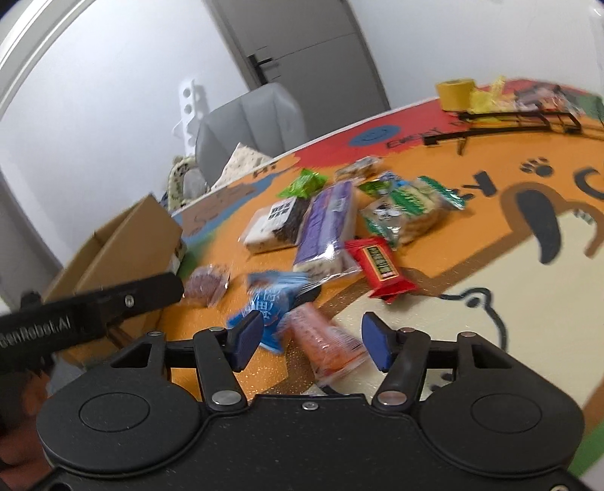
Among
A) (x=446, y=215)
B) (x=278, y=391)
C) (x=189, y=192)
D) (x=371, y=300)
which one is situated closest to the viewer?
(x=278, y=391)

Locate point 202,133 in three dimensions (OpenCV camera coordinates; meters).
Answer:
(-0.434, -0.467, 1.019)

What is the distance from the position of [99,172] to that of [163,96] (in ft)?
2.729

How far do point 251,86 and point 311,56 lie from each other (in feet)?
1.485

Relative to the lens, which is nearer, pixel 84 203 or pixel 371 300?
pixel 371 300

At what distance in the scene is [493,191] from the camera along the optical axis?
0.728 ft

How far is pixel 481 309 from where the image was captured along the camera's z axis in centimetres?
14.8

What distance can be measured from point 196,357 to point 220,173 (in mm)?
1086

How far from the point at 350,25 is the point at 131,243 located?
6.558 feet

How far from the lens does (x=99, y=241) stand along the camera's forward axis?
376 mm

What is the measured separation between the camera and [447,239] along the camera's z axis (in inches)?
8.05

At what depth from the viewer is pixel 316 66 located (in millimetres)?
1630

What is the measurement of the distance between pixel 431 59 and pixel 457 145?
1.045 meters

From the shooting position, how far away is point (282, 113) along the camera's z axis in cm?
96.3

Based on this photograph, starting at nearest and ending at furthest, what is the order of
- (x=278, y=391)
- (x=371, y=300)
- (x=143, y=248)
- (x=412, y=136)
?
(x=278, y=391), (x=371, y=300), (x=143, y=248), (x=412, y=136)

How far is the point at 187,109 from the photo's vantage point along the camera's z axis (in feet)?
5.272

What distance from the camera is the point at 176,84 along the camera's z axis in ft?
5.066

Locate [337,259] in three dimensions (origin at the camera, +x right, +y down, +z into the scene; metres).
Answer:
(0.020, 0.007, 0.207)

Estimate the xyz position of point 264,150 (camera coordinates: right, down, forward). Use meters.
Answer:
(-0.182, -0.396, 1.076)

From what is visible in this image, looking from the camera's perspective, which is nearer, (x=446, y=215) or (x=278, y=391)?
(x=278, y=391)

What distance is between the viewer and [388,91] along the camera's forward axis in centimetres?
170.3

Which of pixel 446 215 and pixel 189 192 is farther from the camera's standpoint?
pixel 189 192

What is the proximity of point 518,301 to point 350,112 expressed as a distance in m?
1.985
